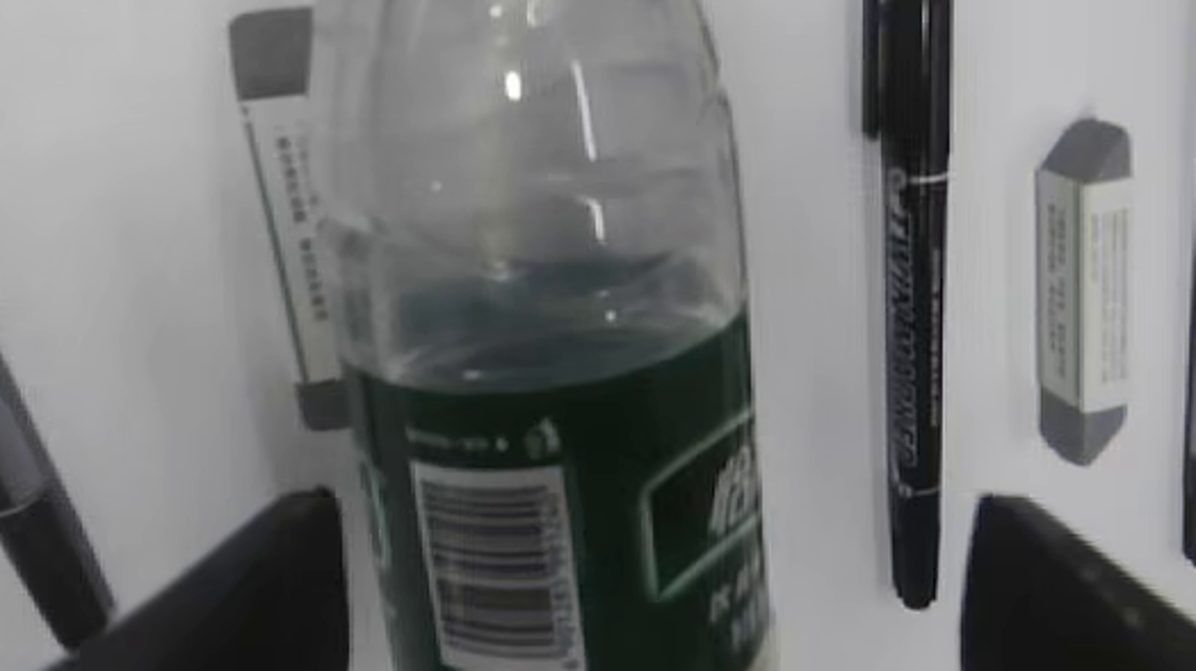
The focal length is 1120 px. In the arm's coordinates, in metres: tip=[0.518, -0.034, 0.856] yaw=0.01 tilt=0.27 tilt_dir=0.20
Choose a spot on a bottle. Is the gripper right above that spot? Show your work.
Bottle: at (528, 179)
Going straight down, the gripper lands at: (596, 485)
Error right in the picture: about -0.006 m
Error up in the picture: about 0.037 m
Picture right, in the arm's axes = (cos(yaw), sin(yaw)) = (cos(0.01), sin(0.01)) = (1.000, 0.010)
Picture up, in the arm's axes = (-sin(yaw), cos(yaw)) = (-0.010, 1.000)
Move = error right * picture right + error up * picture up = -0.006 * (1.000, 0.010) + 0.037 * (-0.010, 1.000) = (-0.006, 0.037) m
Target = tip + move = (0.518, -0.034) + (-0.006, 0.037) = (0.512, 0.003) m
Distance to move = sqrt((-0.006)^2 + 0.037^2) = 0.037 m
Lined up (within 0.02 m)? 0.037 >= 0.02, so no
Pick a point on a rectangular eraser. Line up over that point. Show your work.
Rectangular eraser: at (1087, 183)
Going straight down, the gripper lands at: (596, 485)
Error right in the picture: about 0.102 m
Error up in the picture: about 0.023 m
Picture right, in the arm's axes = (cos(yaw), sin(yaw)) = (cos(0.01), sin(0.01)) = (1.000, 0.010)
Picture up, in the arm's axes = (-sin(yaw), cos(yaw)) = (-0.010, 1.000)
Move = error right * picture right + error up * picture up = 0.102 * (1.000, 0.010) + 0.023 * (-0.010, 1.000) = (0.102, 0.024) m
Target = tip + move = (0.518, -0.034) + (0.102, 0.024) = (0.620, -0.010) m
Distance to move = sqrt(0.102^2 + 0.024^2) = 0.105 m
Lined up before moving (within 0.02 m)? 0.105 >= 0.02, so no
